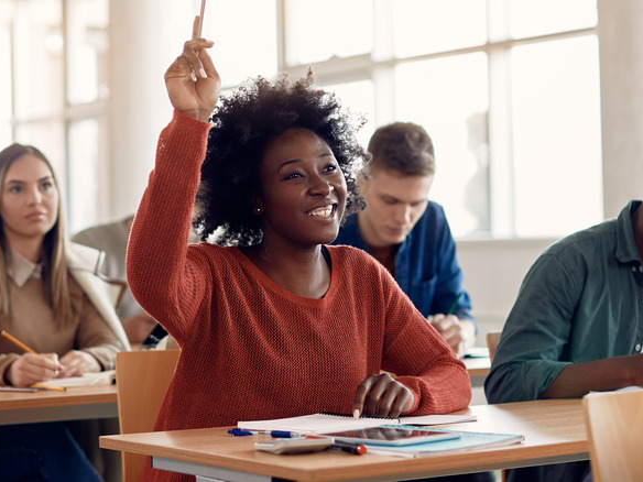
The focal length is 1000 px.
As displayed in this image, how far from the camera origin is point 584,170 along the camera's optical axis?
6580 millimetres

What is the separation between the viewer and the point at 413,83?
7398mm

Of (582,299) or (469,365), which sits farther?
(469,365)

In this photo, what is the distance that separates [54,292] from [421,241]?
1303 mm

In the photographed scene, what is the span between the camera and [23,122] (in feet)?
36.5

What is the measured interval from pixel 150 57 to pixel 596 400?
7.19 meters

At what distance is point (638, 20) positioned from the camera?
4.99m

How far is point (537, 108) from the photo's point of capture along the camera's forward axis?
6.76 meters

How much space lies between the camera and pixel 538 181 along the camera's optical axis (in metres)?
6.79

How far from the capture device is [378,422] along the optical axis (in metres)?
1.81

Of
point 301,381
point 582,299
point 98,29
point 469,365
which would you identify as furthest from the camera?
point 98,29

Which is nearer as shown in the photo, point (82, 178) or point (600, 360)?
point (600, 360)

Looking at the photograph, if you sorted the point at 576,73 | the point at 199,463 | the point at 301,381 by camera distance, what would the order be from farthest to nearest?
the point at 576,73 → the point at 301,381 → the point at 199,463

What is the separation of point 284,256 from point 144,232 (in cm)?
42

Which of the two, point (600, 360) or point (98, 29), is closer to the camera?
point (600, 360)

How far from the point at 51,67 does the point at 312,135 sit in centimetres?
944

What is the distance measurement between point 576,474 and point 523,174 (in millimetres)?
4822

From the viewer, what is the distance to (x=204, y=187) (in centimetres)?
219

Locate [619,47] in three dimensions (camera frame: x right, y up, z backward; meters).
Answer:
(1.51, 0.98, -5.07)

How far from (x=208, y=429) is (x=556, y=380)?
879mm

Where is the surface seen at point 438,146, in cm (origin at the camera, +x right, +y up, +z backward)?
(85, 68, -729)

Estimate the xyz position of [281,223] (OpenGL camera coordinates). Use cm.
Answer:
(-8, 4, -206)

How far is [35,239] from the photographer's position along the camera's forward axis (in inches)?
136
